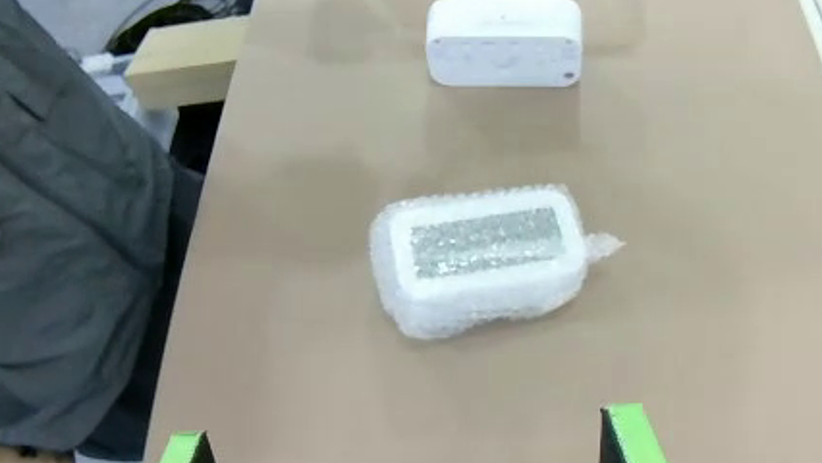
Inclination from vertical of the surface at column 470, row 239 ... 80 deg
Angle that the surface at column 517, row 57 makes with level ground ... 87 deg
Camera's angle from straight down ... 30 deg
